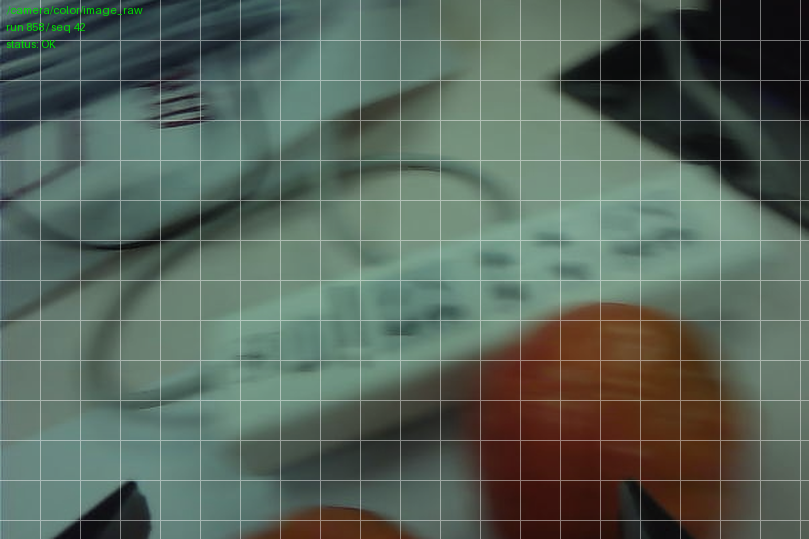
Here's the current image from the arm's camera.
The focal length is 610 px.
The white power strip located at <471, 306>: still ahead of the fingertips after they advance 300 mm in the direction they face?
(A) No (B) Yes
(A)
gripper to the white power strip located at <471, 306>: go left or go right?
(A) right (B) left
(A)
